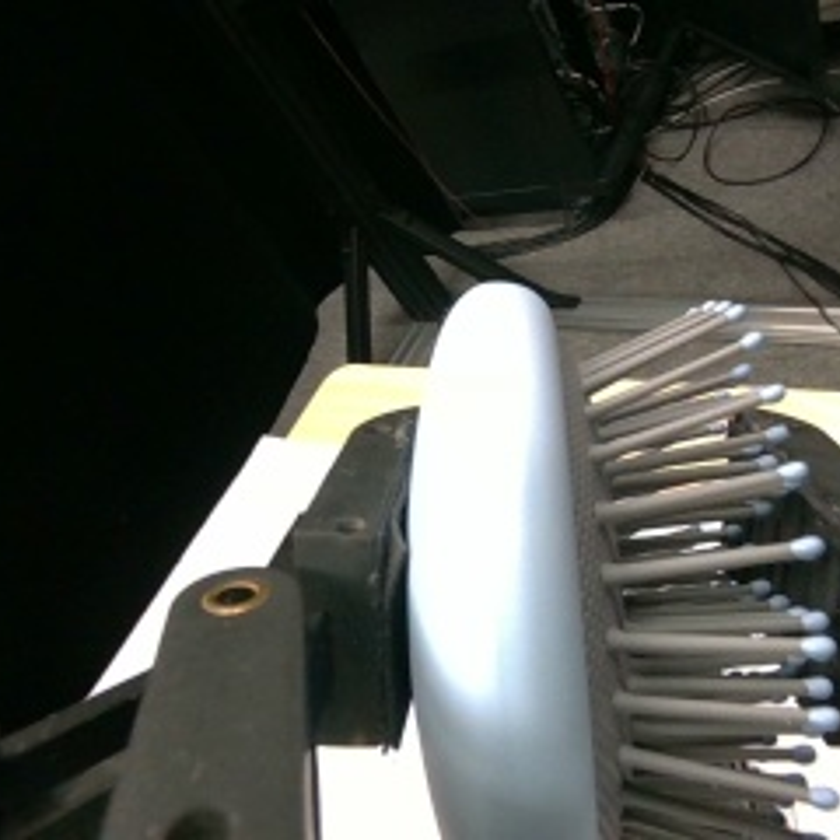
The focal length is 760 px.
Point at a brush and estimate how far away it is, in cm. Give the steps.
Position in the image: (624, 712)
Edge pixels: (411, 561), (813, 561)
Apparent span = 813 - 411 = 402 px
Actual span: about 4.2 cm
Distance = focal length * actual span / apparent span = 760 * 4.2 / 402 = 7.9 cm
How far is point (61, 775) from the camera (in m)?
0.063
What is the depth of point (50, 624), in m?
1.165
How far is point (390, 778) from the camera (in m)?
0.400
